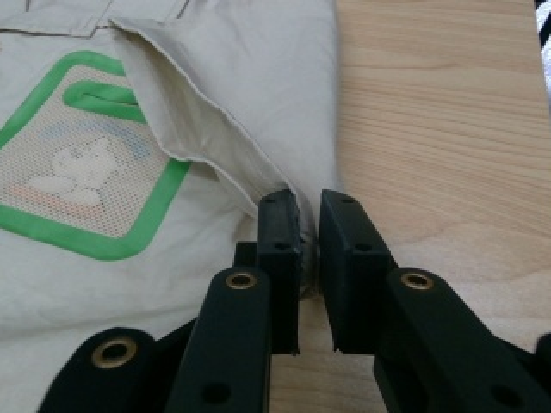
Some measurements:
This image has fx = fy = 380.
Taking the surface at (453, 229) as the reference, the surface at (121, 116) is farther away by 0.03 m.
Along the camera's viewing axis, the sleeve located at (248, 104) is 0.16 m out.
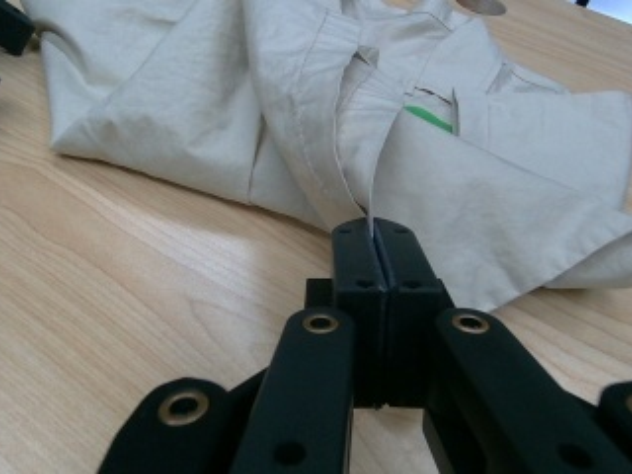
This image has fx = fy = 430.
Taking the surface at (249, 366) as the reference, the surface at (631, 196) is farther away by 0.09 m.
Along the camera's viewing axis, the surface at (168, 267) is 0.18 m out.
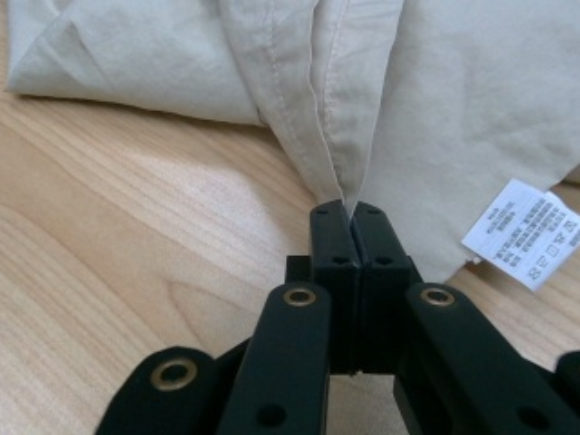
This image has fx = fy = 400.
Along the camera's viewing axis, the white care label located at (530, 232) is 0.11 m out.
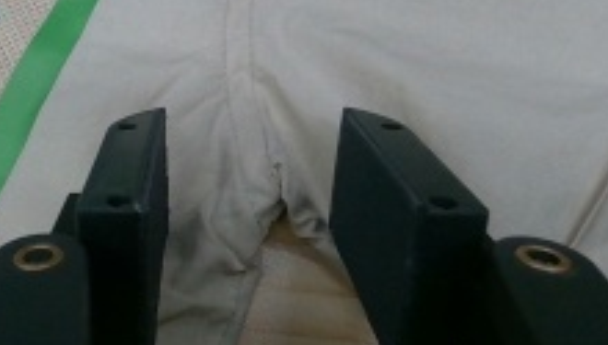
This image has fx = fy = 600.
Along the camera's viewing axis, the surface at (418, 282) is 0.07 m out.
